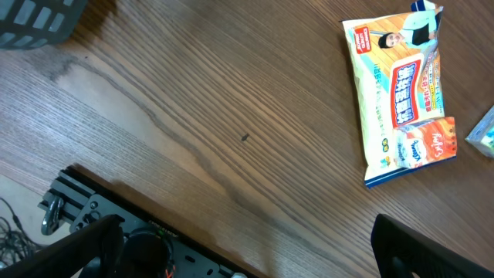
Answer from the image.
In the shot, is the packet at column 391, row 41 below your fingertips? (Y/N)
N.

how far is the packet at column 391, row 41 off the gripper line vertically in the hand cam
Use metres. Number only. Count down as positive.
-0.048

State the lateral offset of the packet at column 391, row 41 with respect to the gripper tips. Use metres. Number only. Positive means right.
0.167

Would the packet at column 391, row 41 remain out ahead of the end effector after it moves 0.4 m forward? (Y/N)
N.

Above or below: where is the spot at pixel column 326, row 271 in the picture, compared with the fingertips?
Below.

